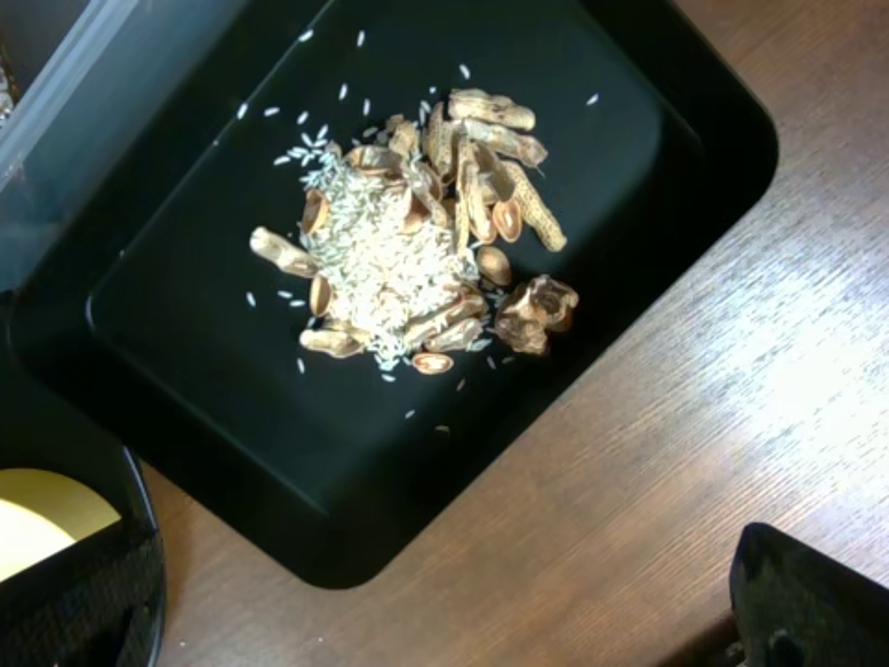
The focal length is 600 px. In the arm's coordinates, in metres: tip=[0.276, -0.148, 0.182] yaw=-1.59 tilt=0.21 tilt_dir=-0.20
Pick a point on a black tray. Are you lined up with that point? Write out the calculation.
Black tray: at (293, 447)
Going straight down, the gripper lands at: (430, 322)
Error right in the picture ≈ -0.067 m
Error up in the picture ≈ -0.063 m
Picture right, in the arm's axes = (cos(yaw), sin(yaw)) = (cos(-1.59), sin(-1.59)) = (-0.019, -1.000)
Picture up, in the arm's axes = (-sin(yaw), cos(yaw)) = (1.000, -0.019)
Move = error right × picture right + error up × picture up = -0.067 × (-0.019, -1.000) + (-0.063) × (1.000, -0.019) = (-0.062, 0.068) m
Goal = tip + move = (0.276, -0.148) + (-0.062, 0.068) = (0.214, -0.080) m
Length of the move = √((-0.062)² + 0.068²) = 0.092 m
Lined up (within 0.02 m)? 0.092 ≥ 0.02, so no
